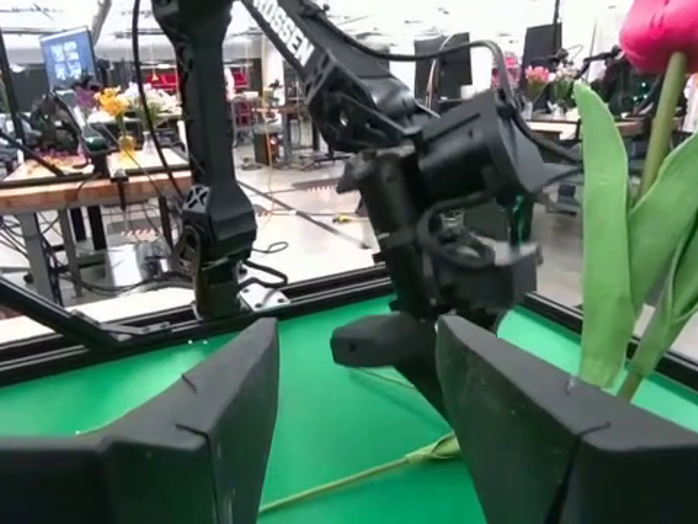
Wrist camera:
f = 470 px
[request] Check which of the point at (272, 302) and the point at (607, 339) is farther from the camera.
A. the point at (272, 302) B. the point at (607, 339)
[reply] A. the point at (272, 302)
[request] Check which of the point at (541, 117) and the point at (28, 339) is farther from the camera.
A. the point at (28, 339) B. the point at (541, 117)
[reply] B. the point at (541, 117)
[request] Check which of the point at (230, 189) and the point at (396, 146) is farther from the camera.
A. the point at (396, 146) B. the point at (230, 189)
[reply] B. the point at (230, 189)
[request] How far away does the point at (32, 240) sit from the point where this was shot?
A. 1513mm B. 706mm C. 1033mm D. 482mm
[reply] A. 1513mm
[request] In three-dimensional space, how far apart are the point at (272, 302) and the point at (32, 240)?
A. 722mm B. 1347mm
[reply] B. 1347mm
